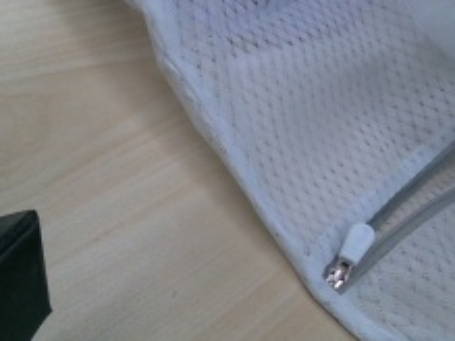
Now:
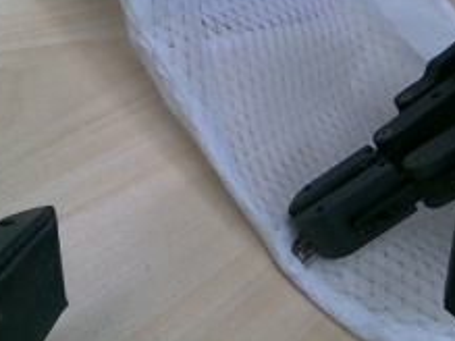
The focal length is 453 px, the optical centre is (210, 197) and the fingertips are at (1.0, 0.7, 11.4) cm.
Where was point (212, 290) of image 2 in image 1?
[241, 316]
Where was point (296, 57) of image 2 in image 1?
[326, 73]
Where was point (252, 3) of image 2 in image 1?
[280, 19]
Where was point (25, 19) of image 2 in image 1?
[54, 43]
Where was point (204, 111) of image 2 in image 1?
[233, 132]
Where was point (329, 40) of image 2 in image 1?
[360, 54]
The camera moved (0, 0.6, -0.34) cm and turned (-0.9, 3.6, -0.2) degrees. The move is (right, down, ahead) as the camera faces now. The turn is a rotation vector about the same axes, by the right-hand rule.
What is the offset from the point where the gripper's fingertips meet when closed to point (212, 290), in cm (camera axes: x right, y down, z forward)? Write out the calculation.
Match in image 1: (241, 316)
Lens distortion: small
Corrected for the turn = (241, 316) rotated by (0.9, -3.6, 0.2) degrees = (212, 308)
Shift in y = 308 − 290 = 18 px
Pixels from centre = 308 − 197 = 111 px
Depth = (focal length × move down − pixels from centre × move ahead) ÷ shift = (453 × 0.6 − 111 × (-0.34)) ÷ 18 = (271.8 − (-37.74)) ÷ 18 = 309.54 ÷ 18 = 17.2 cm
Right of the camera = (x − centre x) × depth ÷ focal length = (212 − 210) × 17.2 ÷ 453 = 0.1 cm
Down from the camera = (y − centre y) × depth ÷ focal length = (290 − 197) × 17.2 ÷ 453 = 3.5 cm
Offset = (right, down, depth) − fingertips = (0.1, 3.5, 17.2) − (1.0, 0.7, 11.4) = (-0.9, 2.8, 5.8) cm
Between the fingers? no
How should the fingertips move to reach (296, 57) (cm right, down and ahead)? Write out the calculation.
Match in image 1: (326, 73)
Lens distortion: small
Corrected for the turn = (326, 73) rotated by (0.9, -3.6, 0.2) degrees = (297, 67)
Shift in y = 67 − 57 = 10 px
Pixels from centre = 67 − 197 = -130 px
Depth = (focal length × move down − pixels from centre × move ahead) ÷ shift = (453 × 0.6 − (-130) × (-0.34)) ÷ 10 = (271.8 − 44.2) ÷ 10 = 227.6 ÷ 10 = 22.8 cm
Right of the camera = (x − centre x) × depth ÷ focal length = (296 − 210) × 22.8 ÷ 453 = 4.3 cm
Down from the camera = (y − centre y) × depth ÷ focal length = (57 − 197) × 22.8 ÷ 453 = -7.0 cm
Offset = (right, down, depth) − fingertips = (4.3, -7.0, 22.8) − (1.0, 0.7, 11.4) = (3.3, -7.7, 11.4) cm
Between the fingers? no
